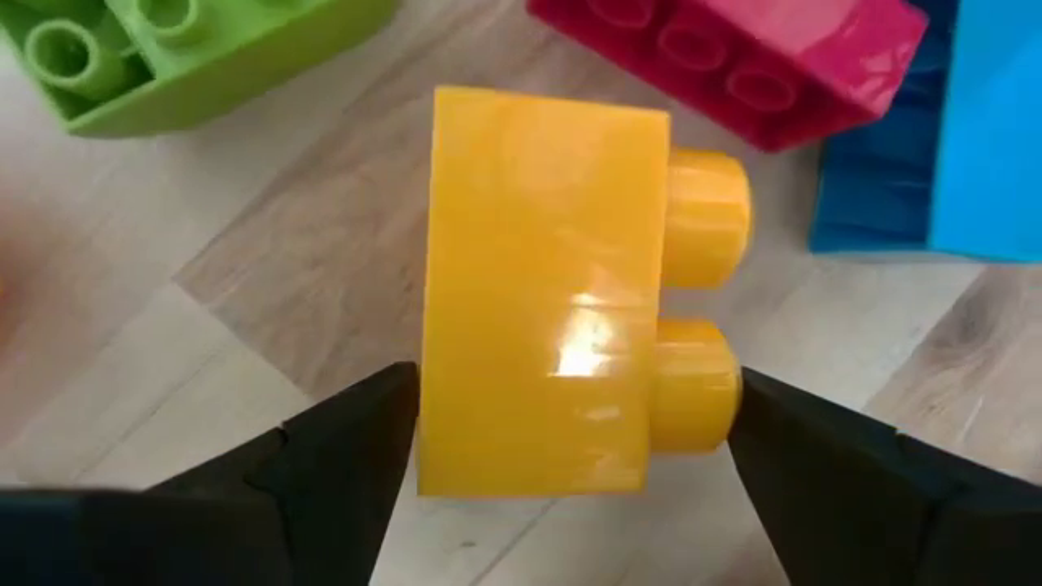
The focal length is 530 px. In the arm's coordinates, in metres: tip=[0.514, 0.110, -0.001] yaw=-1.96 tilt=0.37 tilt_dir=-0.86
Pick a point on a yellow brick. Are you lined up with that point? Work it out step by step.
Yellow brick: pixel (562, 293)
Where the gripper would land: (573, 384)
Error right in the image ≈ -0.009 m
Error up in the image ≈ 0.019 m
Image right, in the arm's axes = (cos(yaw), sin(yaw)) = (cos(-1.96), sin(-1.96)) = (-0.379, -0.925)
Image up, in the arm's axes = (-sin(yaw), cos(yaw)) = (0.925, -0.379)
Move = error right * image right + error up * image up = -0.009 * (-0.379, -0.925) + 0.019 * (0.925, -0.379) = (0.021, 0.001) m
New position = tip + move = (0.514, 0.110) + (0.021, 0.001) = (0.535, 0.111) m
Length of the move = sqrt(0.021^2 + 0.001^2) = 0.021 m
Lined up (within 0.02 m)? 0.021 >= 0.02, so no
